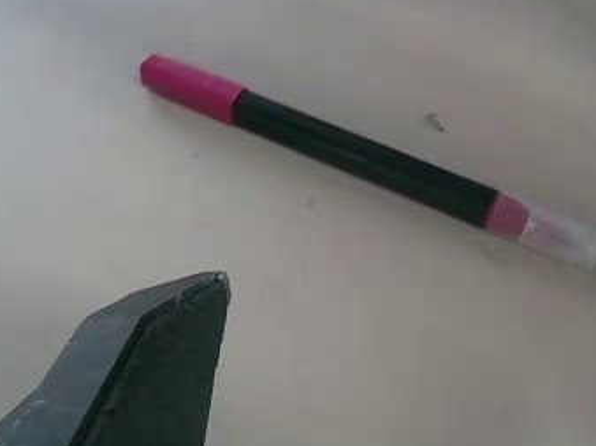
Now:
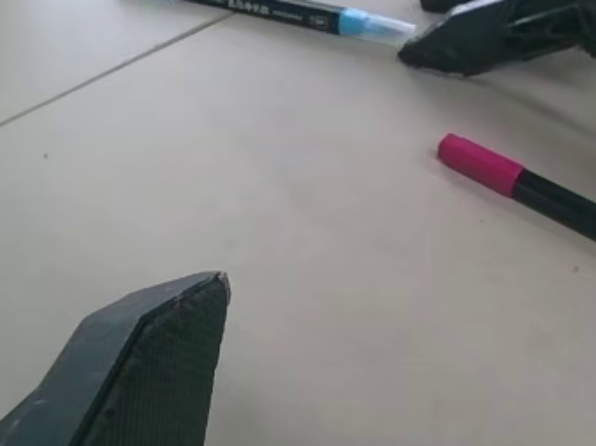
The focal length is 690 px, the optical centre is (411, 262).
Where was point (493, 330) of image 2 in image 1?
hidden
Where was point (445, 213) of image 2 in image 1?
[148, 150]
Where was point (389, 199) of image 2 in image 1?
[74, 139]
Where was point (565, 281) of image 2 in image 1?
[296, 217]
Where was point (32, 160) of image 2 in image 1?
out of view
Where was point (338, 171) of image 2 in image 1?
[5, 109]
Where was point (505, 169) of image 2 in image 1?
[218, 91]
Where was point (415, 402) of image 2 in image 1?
hidden
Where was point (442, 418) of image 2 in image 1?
hidden
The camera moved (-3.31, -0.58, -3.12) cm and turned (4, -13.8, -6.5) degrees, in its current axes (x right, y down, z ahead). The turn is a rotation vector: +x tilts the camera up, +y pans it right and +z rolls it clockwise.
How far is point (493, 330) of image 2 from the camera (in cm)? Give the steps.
Match in image 1: hidden, so can't triangulate
Estimated depth ≈ 19.8 cm
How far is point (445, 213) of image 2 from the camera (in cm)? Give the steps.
Match in image 1: (148, 150)
Lens distortion: small
Corrected for the turn = (148, 150) rotated by (-4, 13.8, 6.5) degrees = (337, 186)
Parallax in x = 337 - 445 = -108 px
Pixels from centre = 337 - 411 = -74 px
Depth = (focal length × move right - pixels from centre × move ahead) / parallax = (690 × (-3.31) - (-74) × (-3.12)) / (-108) = (-2283.9 - 230.88) / (-108) = -2514.78 / (-108) = 23.3 cm
